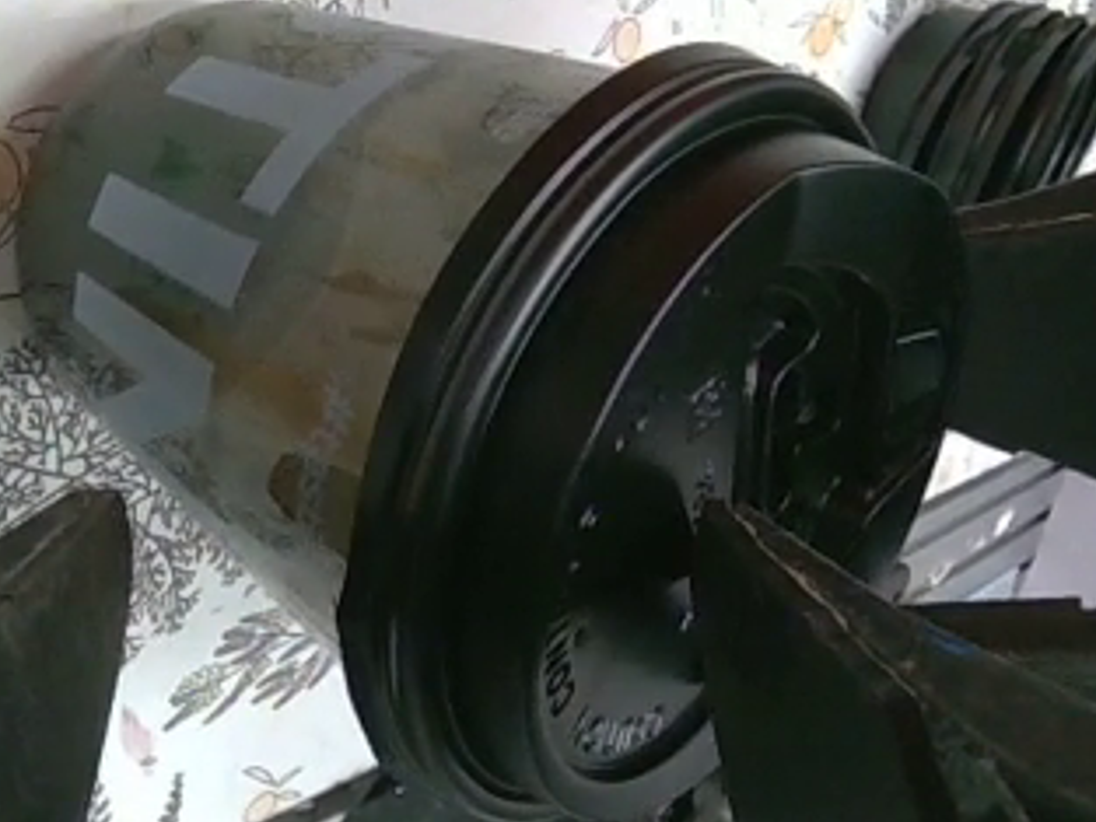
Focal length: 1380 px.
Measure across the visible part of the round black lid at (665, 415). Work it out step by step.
Actual span ≈ 8.3 cm
Opposite edges: (492, 813), (812, 82)
Span in pixels = √((812 - 492)² + (813 - 82)²) = 798 px
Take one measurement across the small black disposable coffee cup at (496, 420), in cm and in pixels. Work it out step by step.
Actual span ≈ 11.0 cm
Opposite edges: (79, 382), (929, 461)
Span in pixels = √((929 - 79)² + (461 - 382)²) = 854 px
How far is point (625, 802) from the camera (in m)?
0.156
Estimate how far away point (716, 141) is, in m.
0.133
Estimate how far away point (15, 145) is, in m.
0.189
